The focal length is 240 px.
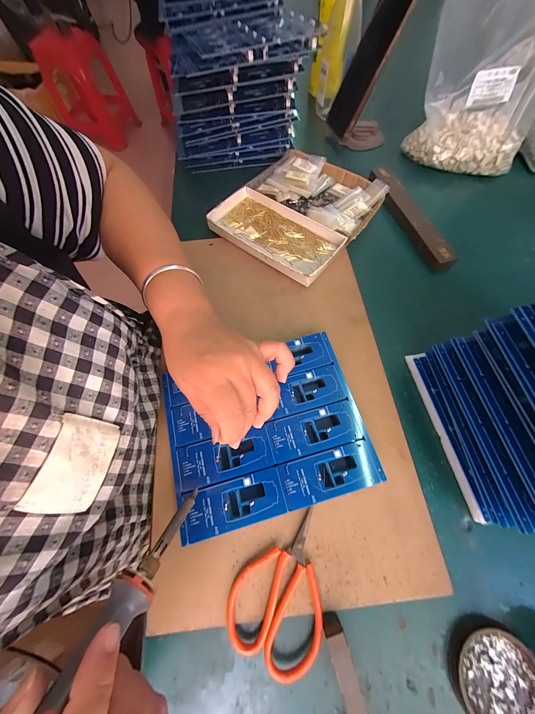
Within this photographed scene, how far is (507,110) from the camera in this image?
345 mm

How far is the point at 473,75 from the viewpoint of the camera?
32.5cm

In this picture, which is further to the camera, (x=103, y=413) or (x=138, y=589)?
(x=103, y=413)

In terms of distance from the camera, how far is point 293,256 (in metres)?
0.339

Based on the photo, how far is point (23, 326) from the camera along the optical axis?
0.474 feet

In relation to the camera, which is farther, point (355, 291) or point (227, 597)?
point (355, 291)

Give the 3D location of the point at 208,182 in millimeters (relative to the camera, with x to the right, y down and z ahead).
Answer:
(-109, -322, 438)

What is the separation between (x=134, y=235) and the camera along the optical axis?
0.759 feet

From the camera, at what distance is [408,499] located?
22.7cm

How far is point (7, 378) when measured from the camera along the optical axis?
13.4cm

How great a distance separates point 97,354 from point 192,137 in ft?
1.365

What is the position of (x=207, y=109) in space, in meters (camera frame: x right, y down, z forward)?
(-0.096, -0.392, 0.377)

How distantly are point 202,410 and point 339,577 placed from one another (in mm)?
191

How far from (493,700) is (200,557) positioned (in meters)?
0.247

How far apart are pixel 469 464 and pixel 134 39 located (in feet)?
9.047

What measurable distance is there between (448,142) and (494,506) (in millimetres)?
512

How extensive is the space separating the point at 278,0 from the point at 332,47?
11.1cm

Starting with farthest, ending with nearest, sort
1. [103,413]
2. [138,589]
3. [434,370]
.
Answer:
1. [434,370]
2. [103,413]
3. [138,589]

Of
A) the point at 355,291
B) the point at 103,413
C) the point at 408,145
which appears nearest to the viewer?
the point at 103,413

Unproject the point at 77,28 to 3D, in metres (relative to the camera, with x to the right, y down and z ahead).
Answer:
(-1.156, -1.995, 1.446)

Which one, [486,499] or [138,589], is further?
[486,499]

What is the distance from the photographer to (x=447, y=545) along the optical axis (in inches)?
8.67

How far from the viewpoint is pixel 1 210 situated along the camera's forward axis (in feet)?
0.504
